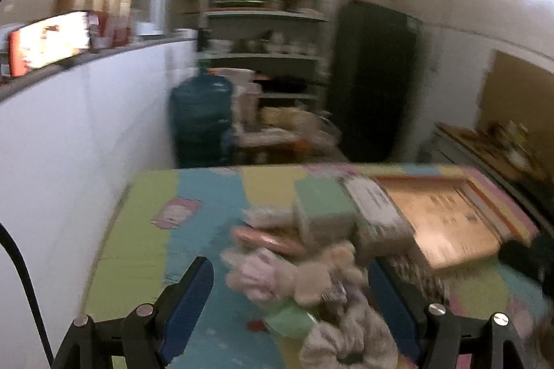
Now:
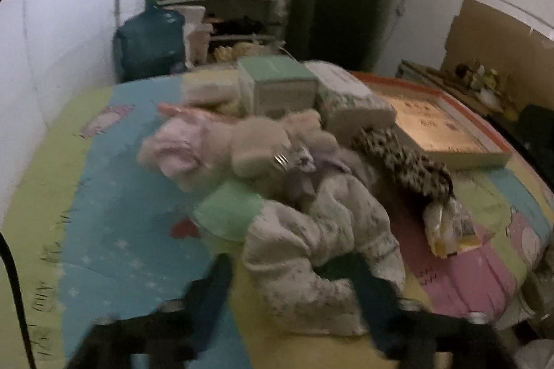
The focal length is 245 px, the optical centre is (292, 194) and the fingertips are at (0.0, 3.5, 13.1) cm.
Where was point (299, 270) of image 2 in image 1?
[329, 362]
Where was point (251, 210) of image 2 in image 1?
[304, 325]
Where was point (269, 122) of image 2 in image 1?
[319, 266]
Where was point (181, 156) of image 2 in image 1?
[261, 289]
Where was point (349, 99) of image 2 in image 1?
[378, 230]
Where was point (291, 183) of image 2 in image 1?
[330, 307]
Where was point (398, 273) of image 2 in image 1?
[391, 362]
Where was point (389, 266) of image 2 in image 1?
[386, 357]
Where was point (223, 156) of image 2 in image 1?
[289, 292]
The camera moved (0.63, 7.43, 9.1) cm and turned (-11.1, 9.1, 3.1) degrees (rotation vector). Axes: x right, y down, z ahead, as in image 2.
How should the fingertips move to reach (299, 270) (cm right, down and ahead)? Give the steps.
Same point in image 1: (329, 362)
Lens distortion: too large to triangulate
Depth ≈ 12.1 cm
Right of the camera ≈ 0.3 cm
Down from the camera ≈ 3.9 cm
Offset = (right, down, depth) − fingertips = (0.3, 3.9, 12.1) − (0.0, 3.5, 13.1) = (0.3, 0.4, -1.0) cm
Is that point where the fingertips would close? yes
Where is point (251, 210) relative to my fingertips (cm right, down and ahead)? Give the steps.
Same point in image 1: (304, 325)
Lens distortion: too large to triangulate
Depth ≈ 14.7 cm
Right of the camera = (x − centre x) × depth / focal length = (251 − 292) × 14.7 / 245 = -2.5 cm
Down from the camera = (y − centre y) × depth / focal length = (210 − 194) × 14.7 / 245 = 1.0 cm
Offset = (right, down, depth) − fingertips = (-2.5, 1.0, 14.7) − (0.0, 3.5, 13.1) = (-2.5, -2.5, 1.6) cm
Is that point where the fingertips would close? no
